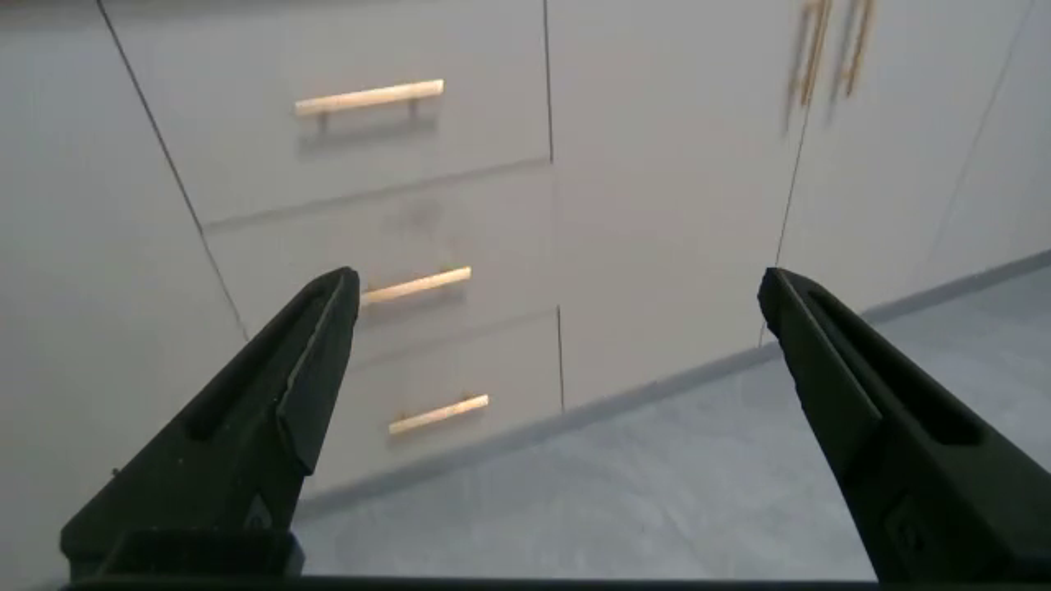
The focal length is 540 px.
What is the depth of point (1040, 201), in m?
1.132
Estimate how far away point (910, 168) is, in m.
0.916
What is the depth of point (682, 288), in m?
0.854
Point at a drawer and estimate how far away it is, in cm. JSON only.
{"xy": [235, 58], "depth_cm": 49.3}
